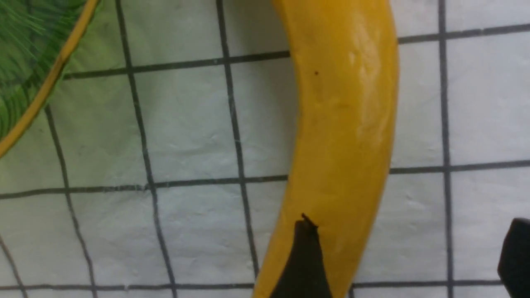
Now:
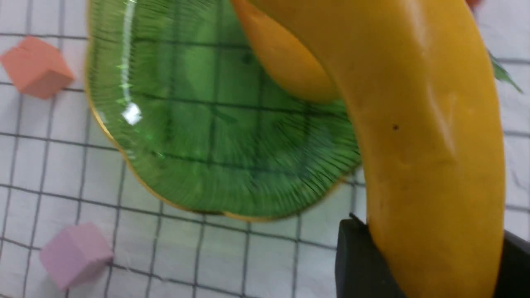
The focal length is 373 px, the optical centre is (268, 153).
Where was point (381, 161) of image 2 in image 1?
moved
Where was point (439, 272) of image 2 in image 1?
moved
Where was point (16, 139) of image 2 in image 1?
out of view
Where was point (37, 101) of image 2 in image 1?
out of view
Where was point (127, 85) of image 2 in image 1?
out of view
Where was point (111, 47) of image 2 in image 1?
out of view
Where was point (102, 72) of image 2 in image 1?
out of view
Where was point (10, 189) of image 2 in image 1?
out of view
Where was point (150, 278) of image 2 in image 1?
out of view
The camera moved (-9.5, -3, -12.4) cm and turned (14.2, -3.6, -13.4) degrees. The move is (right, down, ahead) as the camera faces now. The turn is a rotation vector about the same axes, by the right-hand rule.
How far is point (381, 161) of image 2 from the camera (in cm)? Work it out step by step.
In image 1: it moved, so can't triangulate
Depth by eye ≈ 8.6 cm
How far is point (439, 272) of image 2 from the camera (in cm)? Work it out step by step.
In image 1: it moved, so can't triangulate
Depth by eye ≈ 8.4 cm
